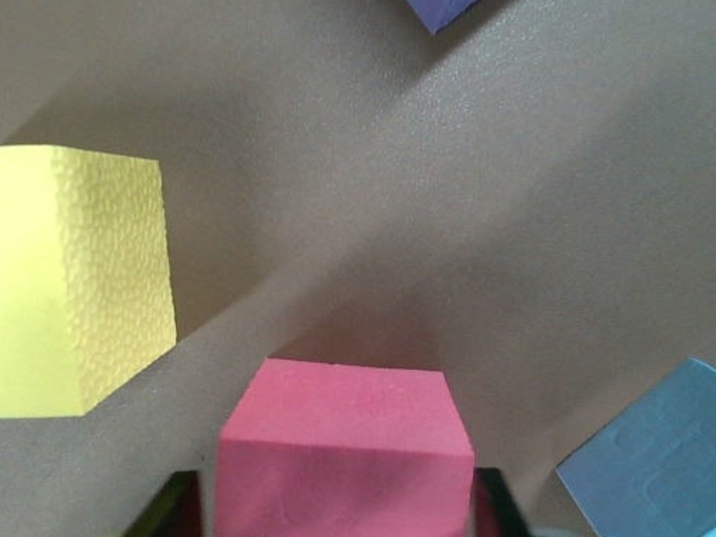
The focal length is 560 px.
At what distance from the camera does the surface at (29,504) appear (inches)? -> 7.6 inches
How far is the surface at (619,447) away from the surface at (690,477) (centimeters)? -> 3.1 centimeters
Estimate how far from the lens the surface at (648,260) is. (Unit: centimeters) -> 17.4 centimeters
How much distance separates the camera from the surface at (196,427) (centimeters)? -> 18.7 centimeters
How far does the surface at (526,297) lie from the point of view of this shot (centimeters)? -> 17.7 centimeters
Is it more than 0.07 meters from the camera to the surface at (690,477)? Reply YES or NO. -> YES
